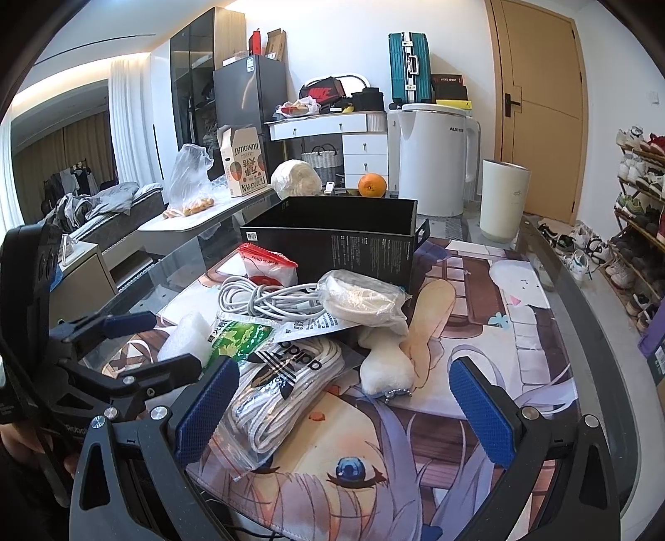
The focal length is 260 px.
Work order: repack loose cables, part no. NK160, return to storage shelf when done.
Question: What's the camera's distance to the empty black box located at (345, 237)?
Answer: 223 mm.

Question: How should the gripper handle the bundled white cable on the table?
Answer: Grip the bundle around its middle and lift it slowly so that loose loops don't snag on other things.

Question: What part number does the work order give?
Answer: NK160

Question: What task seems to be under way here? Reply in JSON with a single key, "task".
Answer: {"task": "picking up items from the table, probably to put them in the open box"}

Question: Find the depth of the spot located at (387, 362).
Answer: 165 mm.

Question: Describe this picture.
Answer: A gripper with blue pads reaches over a table with a cartoon-print mat, bundled white cables, small packets and an open black box, in a room with a fridge, a white desk, a door and a shoe rack.

